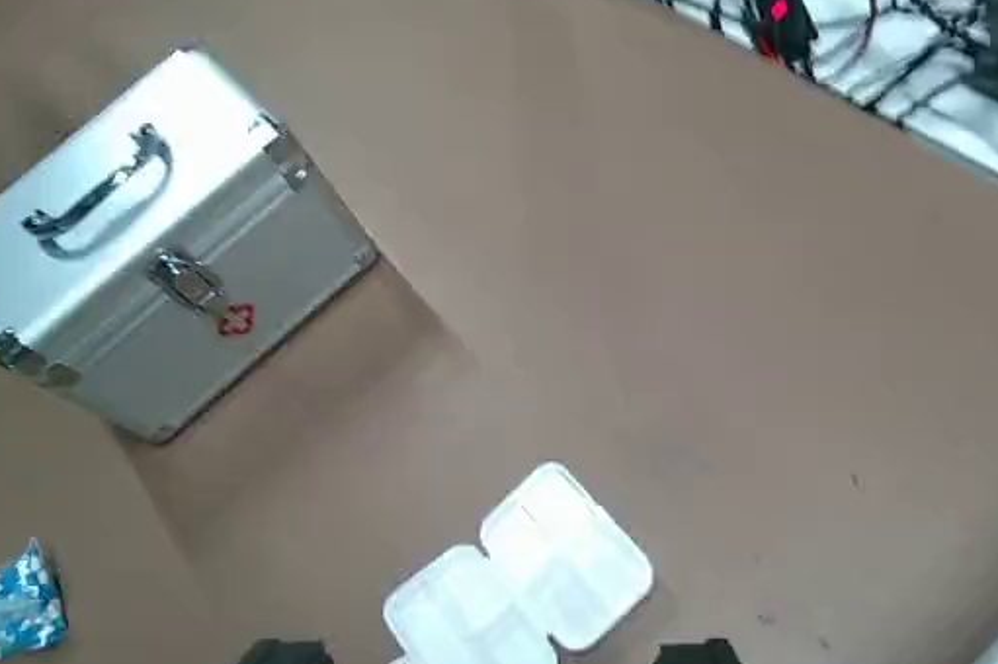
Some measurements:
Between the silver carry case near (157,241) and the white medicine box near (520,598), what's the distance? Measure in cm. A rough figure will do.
It comes to 34 cm.
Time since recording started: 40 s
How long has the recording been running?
The recording has been running for 40 seconds.
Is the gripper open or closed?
The gripper is open, with its two dark fingertips spread apart.
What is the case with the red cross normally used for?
It is normally used for storing and carrying first-aid supplies or medicine.
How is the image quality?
Slightly blurry, with bright highlights.
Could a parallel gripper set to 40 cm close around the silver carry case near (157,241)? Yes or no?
yes
